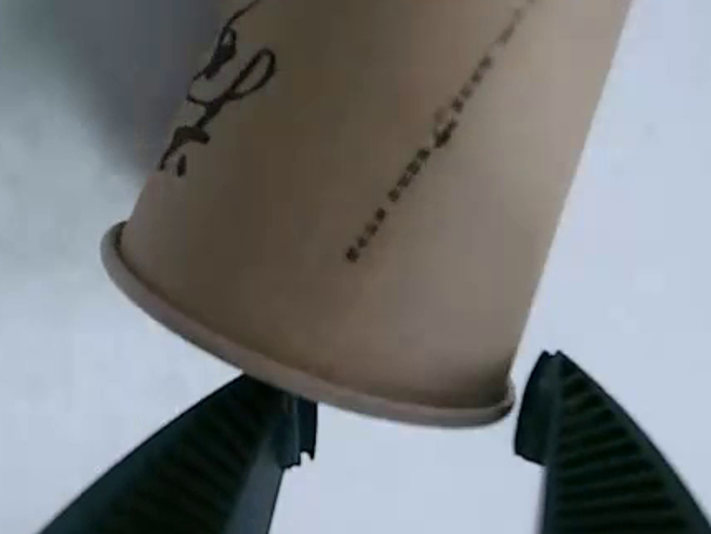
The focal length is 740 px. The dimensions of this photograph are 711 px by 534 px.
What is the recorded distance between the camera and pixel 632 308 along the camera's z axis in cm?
23.4

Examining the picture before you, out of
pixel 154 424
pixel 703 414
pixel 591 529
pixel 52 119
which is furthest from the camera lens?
pixel 703 414

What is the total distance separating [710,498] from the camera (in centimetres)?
30.4

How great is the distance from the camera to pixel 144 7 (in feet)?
0.460

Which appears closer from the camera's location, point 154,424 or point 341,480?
point 154,424

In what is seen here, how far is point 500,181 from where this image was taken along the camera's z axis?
108 mm

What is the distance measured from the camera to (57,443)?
173mm

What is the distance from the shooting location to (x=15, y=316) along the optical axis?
156mm

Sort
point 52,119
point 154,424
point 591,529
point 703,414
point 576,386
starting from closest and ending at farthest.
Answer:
point 591,529 < point 576,386 < point 52,119 < point 154,424 < point 703,414

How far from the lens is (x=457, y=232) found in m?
0.108

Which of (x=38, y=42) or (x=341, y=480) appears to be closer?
(x=38, y=42)

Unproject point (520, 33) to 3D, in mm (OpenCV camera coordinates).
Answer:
(23, -32, 104)

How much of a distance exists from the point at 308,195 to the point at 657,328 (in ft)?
0.580

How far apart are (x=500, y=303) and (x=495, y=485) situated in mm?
147

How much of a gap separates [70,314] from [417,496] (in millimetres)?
124

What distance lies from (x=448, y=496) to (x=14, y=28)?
0.593 ft

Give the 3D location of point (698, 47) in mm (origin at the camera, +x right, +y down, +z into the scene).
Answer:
(90, -58, 197)

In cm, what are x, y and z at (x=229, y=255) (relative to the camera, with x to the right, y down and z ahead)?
(-1.8, -0.2, 10.6)

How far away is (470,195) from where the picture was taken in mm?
107

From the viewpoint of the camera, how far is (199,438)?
0.352ft

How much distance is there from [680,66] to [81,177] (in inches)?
6.01
